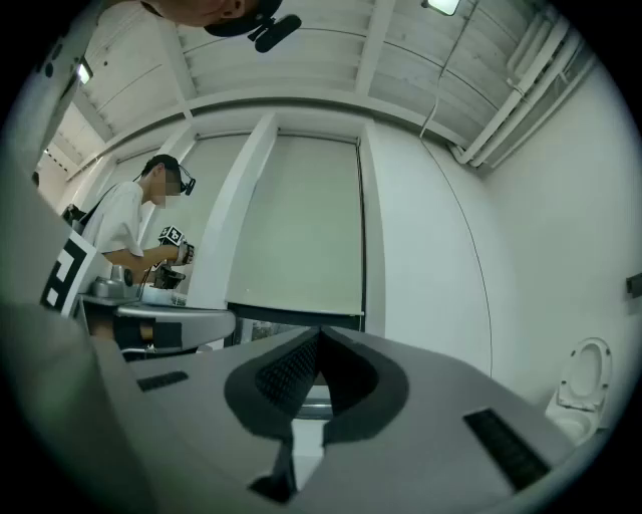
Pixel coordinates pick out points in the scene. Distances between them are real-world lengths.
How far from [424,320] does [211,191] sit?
1.54m

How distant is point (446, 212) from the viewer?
820mm

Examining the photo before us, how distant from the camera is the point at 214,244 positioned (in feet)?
1.97

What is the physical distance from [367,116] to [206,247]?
1628 mm

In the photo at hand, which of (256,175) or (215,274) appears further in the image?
(256,175)

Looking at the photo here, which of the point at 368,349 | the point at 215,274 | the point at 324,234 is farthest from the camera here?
the point at 324,234

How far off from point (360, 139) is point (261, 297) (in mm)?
1476

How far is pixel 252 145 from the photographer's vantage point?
0.82m

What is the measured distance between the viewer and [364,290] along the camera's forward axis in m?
0.82

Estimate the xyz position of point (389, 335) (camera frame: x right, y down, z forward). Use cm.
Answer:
(27.9, 33.6, 55.1)

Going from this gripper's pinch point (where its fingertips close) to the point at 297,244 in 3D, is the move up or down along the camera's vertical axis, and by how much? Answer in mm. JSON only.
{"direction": "up", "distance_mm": 109}

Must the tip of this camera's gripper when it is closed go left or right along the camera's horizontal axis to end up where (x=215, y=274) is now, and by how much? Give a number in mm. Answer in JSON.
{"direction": "left", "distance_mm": 486}

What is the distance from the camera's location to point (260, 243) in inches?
32.20

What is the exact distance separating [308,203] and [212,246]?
606mm

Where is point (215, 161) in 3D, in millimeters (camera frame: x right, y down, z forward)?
(-908, -794, 1015)

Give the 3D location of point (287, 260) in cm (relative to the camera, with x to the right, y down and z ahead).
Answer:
(-18.7, 3.3, 80.7)

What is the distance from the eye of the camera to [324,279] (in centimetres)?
79.9

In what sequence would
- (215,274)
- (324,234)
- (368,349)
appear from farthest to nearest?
1. (324,234)
2. (215,274)
3. (368,349)

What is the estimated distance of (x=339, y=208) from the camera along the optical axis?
95.3 cm

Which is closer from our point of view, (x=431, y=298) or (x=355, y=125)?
(x=431, y=298)

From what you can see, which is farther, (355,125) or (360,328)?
(355,125)

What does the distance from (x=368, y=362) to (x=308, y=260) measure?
766 mm

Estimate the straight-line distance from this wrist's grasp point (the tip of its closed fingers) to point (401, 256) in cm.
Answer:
68.5

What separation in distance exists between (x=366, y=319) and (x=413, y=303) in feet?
0.86

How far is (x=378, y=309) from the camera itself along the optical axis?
64.2cm

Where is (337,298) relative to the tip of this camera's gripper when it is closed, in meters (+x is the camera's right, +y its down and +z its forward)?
(0.089, 0.180, 0.669)

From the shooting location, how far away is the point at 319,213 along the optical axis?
0.92m
